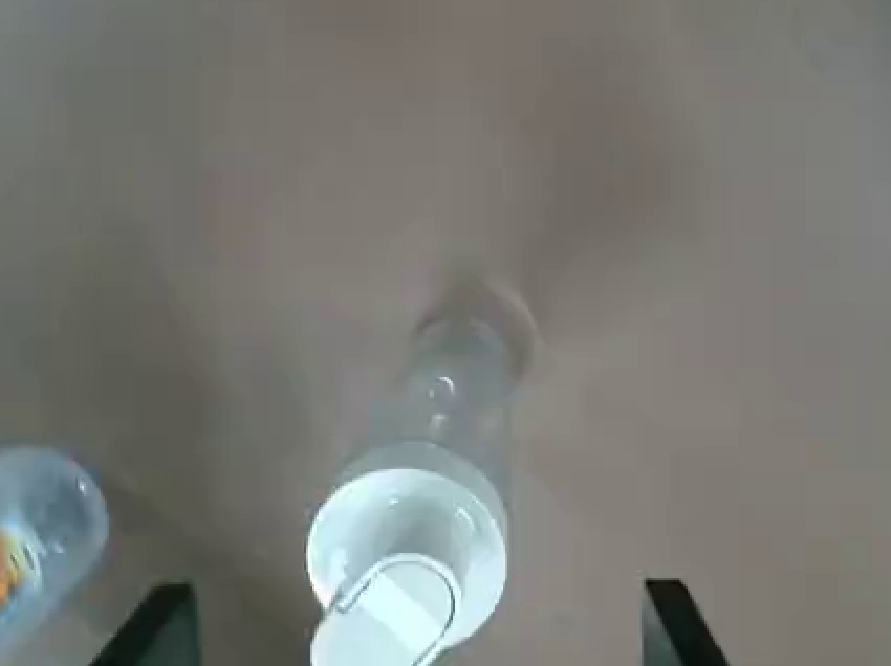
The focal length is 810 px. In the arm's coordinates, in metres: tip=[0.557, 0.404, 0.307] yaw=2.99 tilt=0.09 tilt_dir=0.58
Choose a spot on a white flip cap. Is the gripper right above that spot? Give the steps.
White flip cap: pixel (382, 631)
Going straight down, the gripper lands at: (494, 309)
Error right in the picture ≈ -0.017 m
Error up in the picture ≈ -0.038 m
Picture right, in the arm's axes = (cos(yaw), sin(yaw)) = (cos(2.99), sin(2.99)) = (-0.989, 0.151)
Picture up, in the arm's axes = (-sin(yaw), cos(yaw)) = (-0.151, -0.989)
Move = error right × picture right + error up × picture up = -0.017 × (-0.989, 0.151) + (-0.038) × (-0.151, -0.989) = (0.023, 0.035) m
New position = tip + move = (0.557, 0.404) + (0.023, 0.035) = (0.580, 0.439) m
Distance to move = √(0.023² + 0.035²) = 0.042 m
Lined up (within 0.02 m)? 0.042 ≥ 0.02, so no
